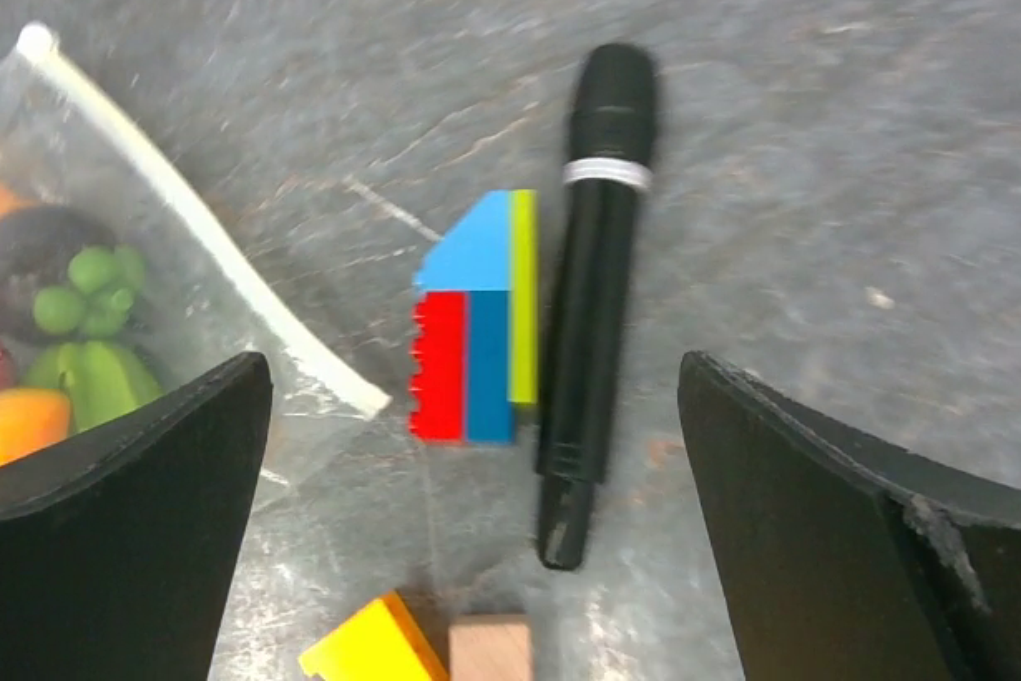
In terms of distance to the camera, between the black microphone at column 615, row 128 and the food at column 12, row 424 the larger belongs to the black microphone.
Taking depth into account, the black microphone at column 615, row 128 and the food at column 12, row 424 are 0.27 meters apart.
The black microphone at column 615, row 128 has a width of 0.03 meters.
